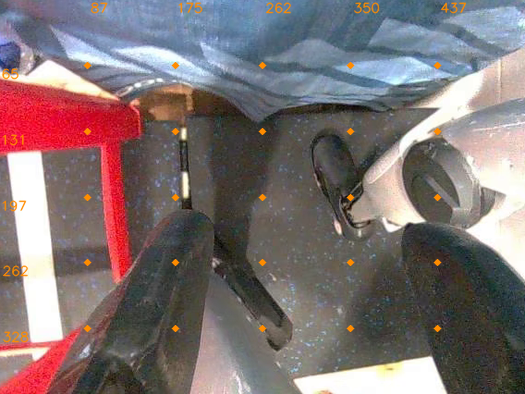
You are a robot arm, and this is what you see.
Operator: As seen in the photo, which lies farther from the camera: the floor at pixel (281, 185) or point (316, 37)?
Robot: floor at pixel (281, 185)
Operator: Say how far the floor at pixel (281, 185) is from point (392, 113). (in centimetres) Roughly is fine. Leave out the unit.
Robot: 24
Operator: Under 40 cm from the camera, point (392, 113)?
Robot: nope
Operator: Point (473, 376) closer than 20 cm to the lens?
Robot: yep
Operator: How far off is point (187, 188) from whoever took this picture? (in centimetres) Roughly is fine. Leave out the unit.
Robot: 65
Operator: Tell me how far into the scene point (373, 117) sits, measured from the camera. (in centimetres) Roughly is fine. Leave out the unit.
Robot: 67
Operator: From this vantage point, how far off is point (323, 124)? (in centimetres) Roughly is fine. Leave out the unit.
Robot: 66
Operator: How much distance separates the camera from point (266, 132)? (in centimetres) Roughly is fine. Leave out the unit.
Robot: 65
